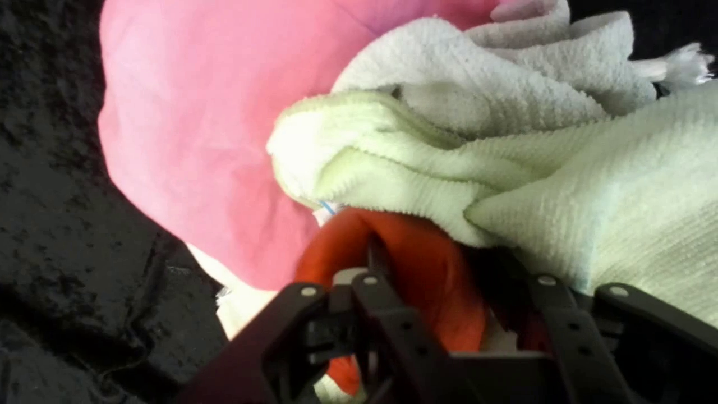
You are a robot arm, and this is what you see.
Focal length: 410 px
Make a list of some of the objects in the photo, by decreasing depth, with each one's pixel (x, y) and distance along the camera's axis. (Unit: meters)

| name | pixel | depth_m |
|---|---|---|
| red cloth | [431, 274] | 0.131 |
| pale green towel | [632, 199] | 0.121 |

